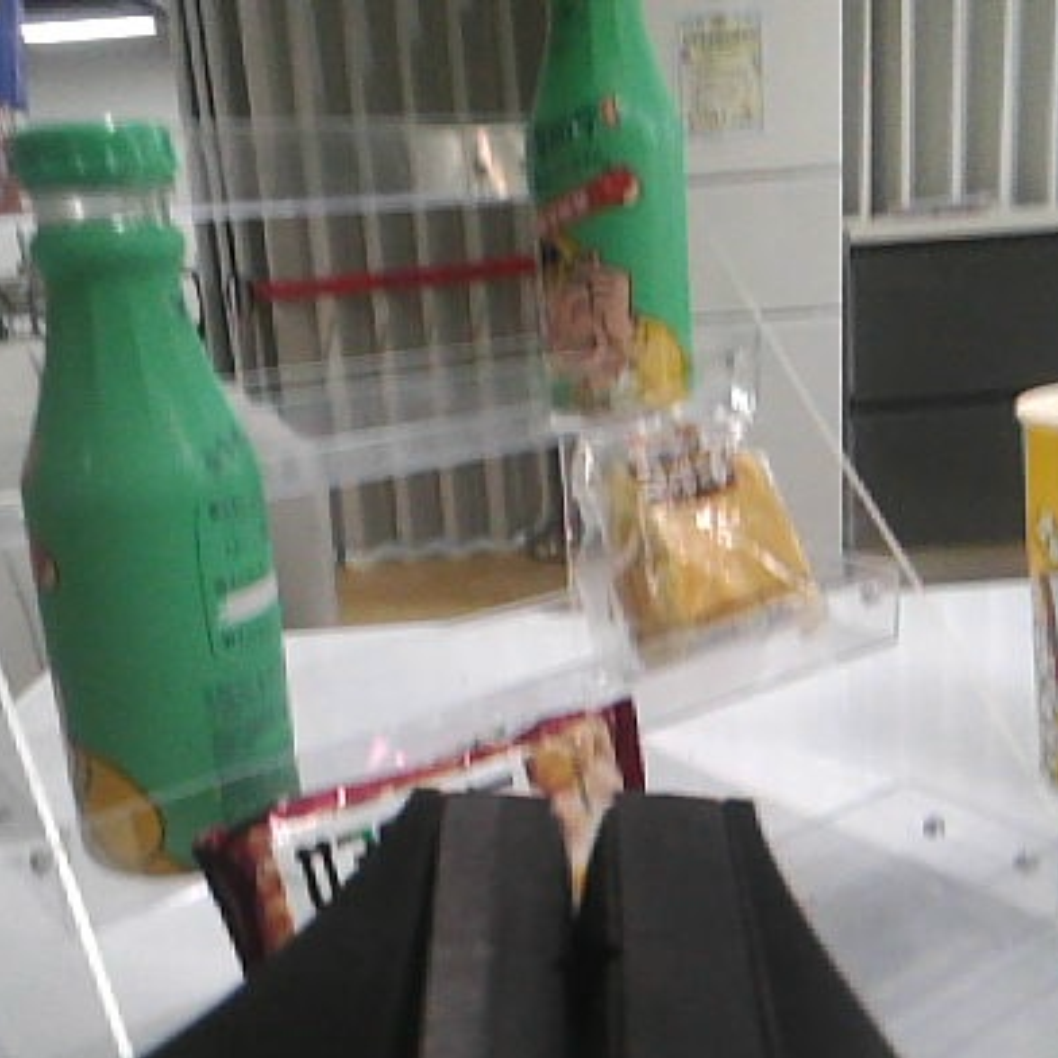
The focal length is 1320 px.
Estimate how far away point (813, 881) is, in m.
0.561
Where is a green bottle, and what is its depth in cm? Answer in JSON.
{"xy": [144, 511], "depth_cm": 35.3}
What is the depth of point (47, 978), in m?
0.524
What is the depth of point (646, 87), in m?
0.521
